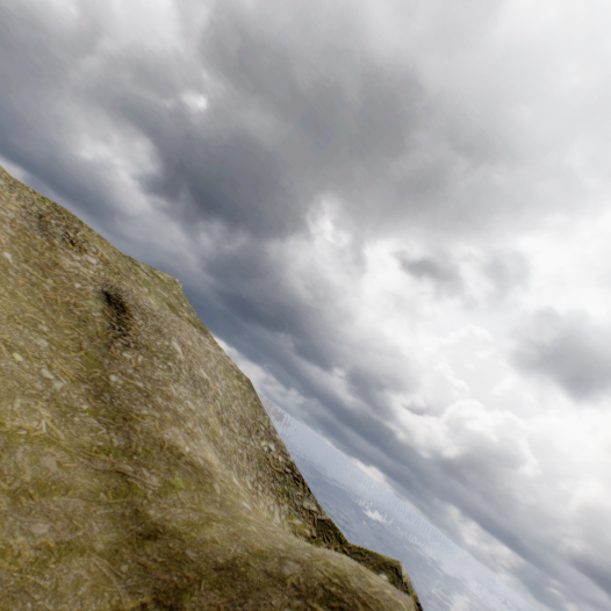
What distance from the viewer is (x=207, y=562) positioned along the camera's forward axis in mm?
15700

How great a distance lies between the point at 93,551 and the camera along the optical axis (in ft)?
46.1

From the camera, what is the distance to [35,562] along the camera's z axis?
1227 centimetres

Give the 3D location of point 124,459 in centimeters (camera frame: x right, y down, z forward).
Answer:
(-984, 842, 2009)

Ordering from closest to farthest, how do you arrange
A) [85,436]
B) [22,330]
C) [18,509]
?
[18,509], [85,436], [22,330]

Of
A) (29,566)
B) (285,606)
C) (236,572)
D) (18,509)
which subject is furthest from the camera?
(236,572)

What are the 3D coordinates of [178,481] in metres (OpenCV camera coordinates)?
(-7.19, 9.97, 20.75)

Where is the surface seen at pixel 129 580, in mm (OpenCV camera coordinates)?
(-6602, 10313, 13701)

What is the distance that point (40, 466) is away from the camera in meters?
15.8

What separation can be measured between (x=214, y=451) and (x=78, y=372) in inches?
483

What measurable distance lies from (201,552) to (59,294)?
78.8 ft

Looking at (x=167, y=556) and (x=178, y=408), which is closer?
(x=167, y=556)

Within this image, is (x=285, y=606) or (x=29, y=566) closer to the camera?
(x=29, y=566)

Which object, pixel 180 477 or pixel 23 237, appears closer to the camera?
pixel 180 477

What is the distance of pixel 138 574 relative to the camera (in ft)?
46.1

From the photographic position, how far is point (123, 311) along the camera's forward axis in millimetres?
35535

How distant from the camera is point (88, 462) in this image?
18.5 m

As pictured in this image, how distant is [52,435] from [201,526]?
8.53 meters

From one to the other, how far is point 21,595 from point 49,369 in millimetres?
13311

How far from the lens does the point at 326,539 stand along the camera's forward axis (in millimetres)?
37633

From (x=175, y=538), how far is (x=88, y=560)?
380 cm

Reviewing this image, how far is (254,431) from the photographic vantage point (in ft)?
147

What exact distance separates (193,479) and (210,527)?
4.20m
